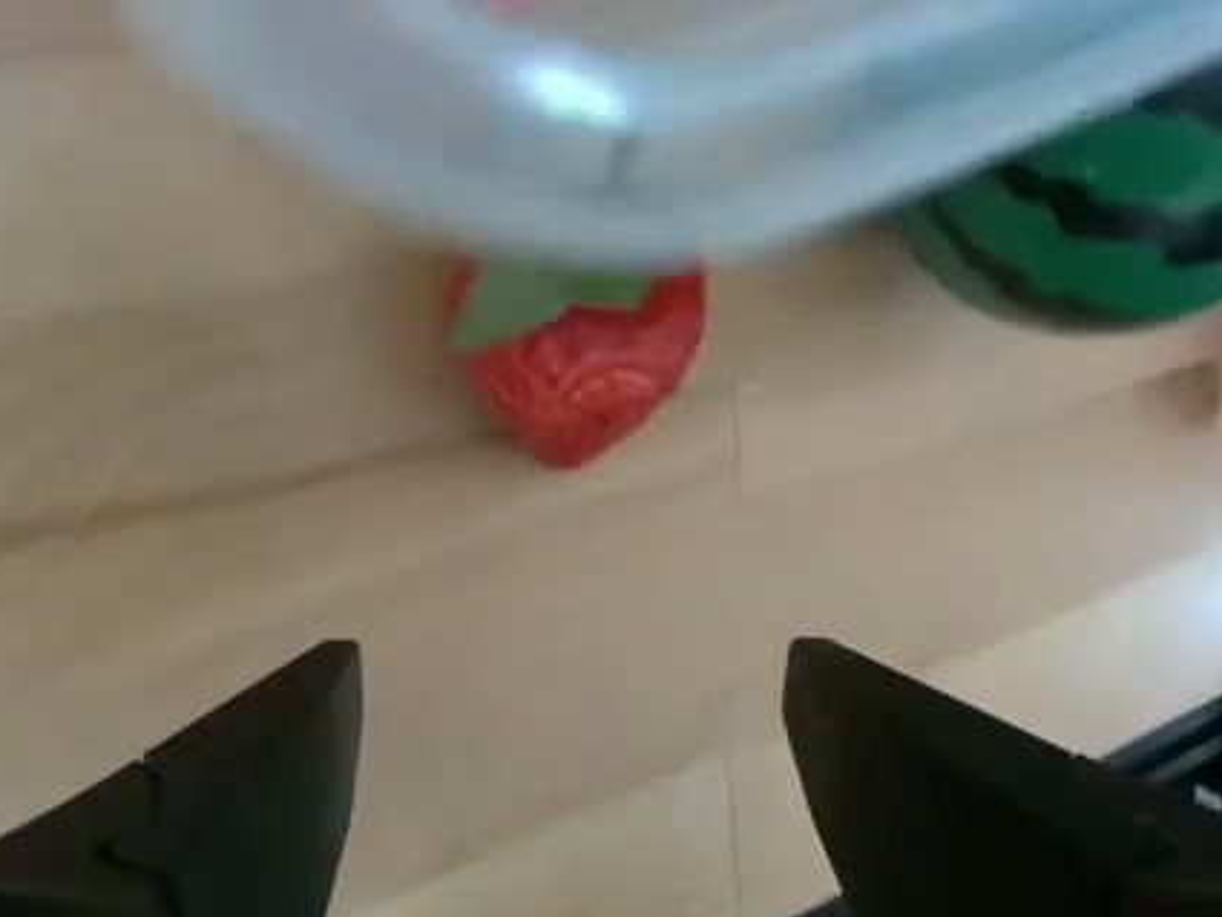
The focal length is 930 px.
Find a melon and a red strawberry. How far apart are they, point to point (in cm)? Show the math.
Melon: at (1151, 214), depth ≈ 10.7 cm
Red strawberry: at (576, 340), depth ≈ 10.5 cm
Offset across the image ≈ 6.9 cm
Depth offset = 10.7 − 10.5 = 0.2 cm
Distance = √(offset across the image² + depth offset²) = √(6.9² + 0.2²) = 6.9 cm
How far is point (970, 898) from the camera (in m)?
0.072
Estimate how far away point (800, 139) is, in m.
0.140
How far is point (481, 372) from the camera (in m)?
0.110
